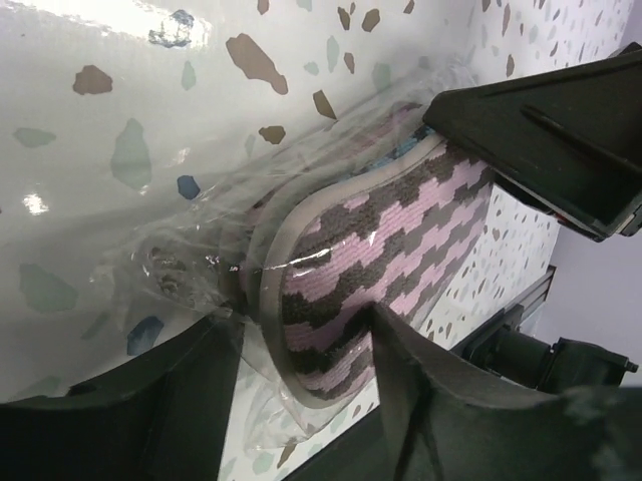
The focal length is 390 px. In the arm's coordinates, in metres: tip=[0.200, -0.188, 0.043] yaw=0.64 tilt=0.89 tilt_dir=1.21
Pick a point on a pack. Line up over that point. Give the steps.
Pack: at (381, 251)
Spot straight below the gripper: (305, 308)
Offset right in the picture ~ 0.020 m
Offset up in the picture ~ 0.022 m
Picture right, in the arm's axes = (cos(yaw), sin(yaw)) = (cos(0.64), sin(0.64)) = (0.802, 0.597)
Picture up, in the arm's axes = (-sin(yaw), cos(yaw)) = (-0.597, 0.802)
Move = offset right * picture right + offset up * picture up = 0.020 * (0.802, 0.597) + 0.022 * (-0.597, 0.802) = (0.003, 0.030) m
New position = tip + move = (0.200, -0.188) + (0.003, 0.030) = (0.203, -0.158) m
Distance to move = sqrt(0.003**2 + 0.030**2) = 0.030 m
Lined up before moving (within 0.02 m)? 0.030 >= 0.02, so no
